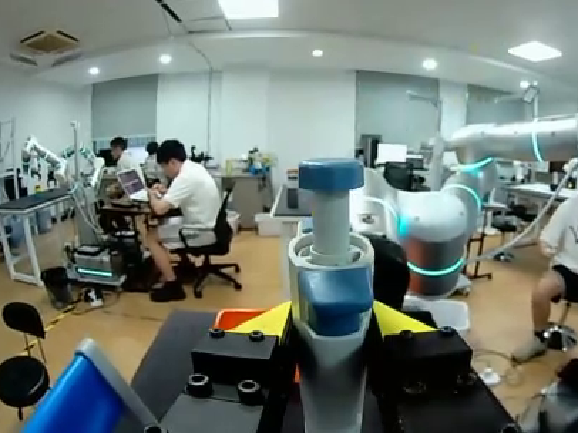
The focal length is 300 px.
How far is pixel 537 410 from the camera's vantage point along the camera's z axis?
2.231 feet

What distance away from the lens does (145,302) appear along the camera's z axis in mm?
2160

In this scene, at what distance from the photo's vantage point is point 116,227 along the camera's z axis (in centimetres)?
302.2

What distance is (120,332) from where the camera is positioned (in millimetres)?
1742

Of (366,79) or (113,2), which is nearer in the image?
(113,2)

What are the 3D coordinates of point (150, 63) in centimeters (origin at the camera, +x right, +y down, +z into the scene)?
(-235.3, -239.9, 410.5)

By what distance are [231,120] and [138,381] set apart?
4.856 m

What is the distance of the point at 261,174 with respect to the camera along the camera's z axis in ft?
12.977

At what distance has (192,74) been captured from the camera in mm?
4964

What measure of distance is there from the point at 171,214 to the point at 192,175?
0.409 meters

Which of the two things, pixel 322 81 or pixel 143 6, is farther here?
pixel 322 81

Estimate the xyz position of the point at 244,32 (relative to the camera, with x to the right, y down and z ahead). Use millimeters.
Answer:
(-630, -2272, 3250)

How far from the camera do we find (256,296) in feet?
7.792

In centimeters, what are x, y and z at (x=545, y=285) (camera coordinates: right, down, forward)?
(140.5, 43.3, 120.6)

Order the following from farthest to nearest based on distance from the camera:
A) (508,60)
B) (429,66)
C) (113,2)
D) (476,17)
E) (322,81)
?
1. (322,81)
2. (429,66)
3. (508,60)
4. (476,17)
5. (113,2)

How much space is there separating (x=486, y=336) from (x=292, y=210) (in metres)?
1.572

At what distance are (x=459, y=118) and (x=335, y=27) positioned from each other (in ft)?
11.667

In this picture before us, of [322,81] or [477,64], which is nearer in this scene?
[477,64]

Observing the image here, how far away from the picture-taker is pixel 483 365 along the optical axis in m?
1.334

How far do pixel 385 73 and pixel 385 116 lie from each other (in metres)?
0.835

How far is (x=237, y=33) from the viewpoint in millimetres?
3252

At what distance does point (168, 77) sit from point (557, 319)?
255.40 inches

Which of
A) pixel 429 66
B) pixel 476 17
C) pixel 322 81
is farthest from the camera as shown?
pixel 322 81
